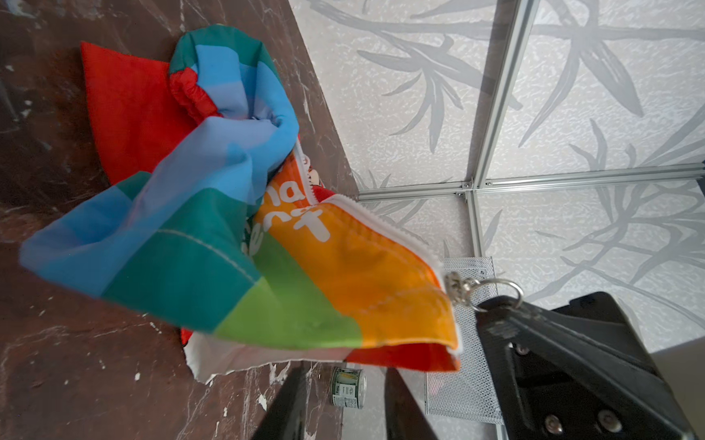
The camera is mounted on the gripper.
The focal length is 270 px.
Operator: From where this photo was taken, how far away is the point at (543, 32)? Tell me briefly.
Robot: From the lens, the point at (543, 32) is about 52.1 centimetres away.
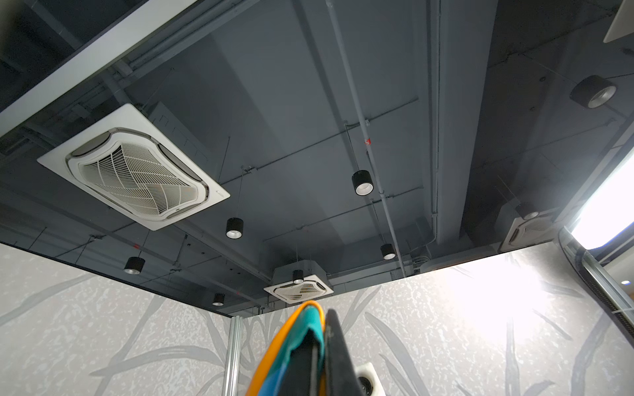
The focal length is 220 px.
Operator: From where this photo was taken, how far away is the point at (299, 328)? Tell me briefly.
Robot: From the lens, the point at (299, 328) is about 8.0 centimetres away.
